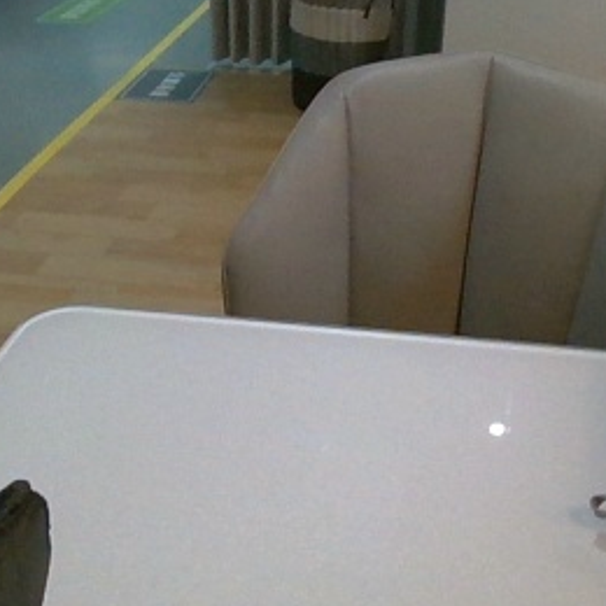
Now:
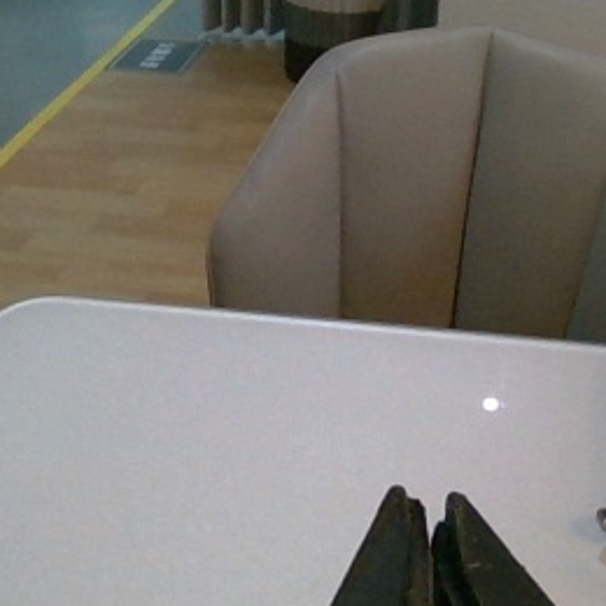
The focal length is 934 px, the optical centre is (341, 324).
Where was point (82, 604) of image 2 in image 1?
[111, 585]
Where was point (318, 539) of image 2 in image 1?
[330, 527]
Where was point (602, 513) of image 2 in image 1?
[596, 501]
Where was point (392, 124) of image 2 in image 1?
[398, 144]
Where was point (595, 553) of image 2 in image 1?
[590, 538]
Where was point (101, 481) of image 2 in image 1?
[126, 475]
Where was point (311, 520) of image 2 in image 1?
[323, 510]
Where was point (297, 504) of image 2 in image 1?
[310, 495]
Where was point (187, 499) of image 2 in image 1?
[207, 491]
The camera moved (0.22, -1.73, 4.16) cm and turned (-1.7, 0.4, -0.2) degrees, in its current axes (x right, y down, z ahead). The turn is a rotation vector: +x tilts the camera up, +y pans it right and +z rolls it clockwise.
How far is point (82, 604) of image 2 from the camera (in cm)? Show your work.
In image 1: (111, 585)
Lens distortion: small
With the camera's turn undone = (111, 585) rotated by (1.7, -0.4, 0.2) degrees = (105, 555)
Disparity in y = 555 - 604 = -49 px
Pixels from centre = 555 - 324 = 231 px
Depth = (focal length * move down - pixels from centre * move ahead) / disparity = (934 * (-1.73) - 231 * 4.16) / (-49) = (-1615.82 - 960.96) / (-49) = -2576.78 / (-49) = 52.6 cm
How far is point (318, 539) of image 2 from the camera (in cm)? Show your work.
In image 1: (330, 527)
Lens distortion: small
With the camera's turn undone = (330, 527) rotated by (1.7, -0.4, 0.2) degrees = (323, 498)
Disparity in y = 498 - 539 = -41 px
Pixels from centre = 498 - 324 = 174 px
Depth = (focal length * move down - pixels from centre * move ahead) / disparity = (934 * (-1.73) - 174 * 4.16) / (-41) = (-1615.82 - 723.84) / (-41) = -2339.66 / (-41) = 57.1 cm
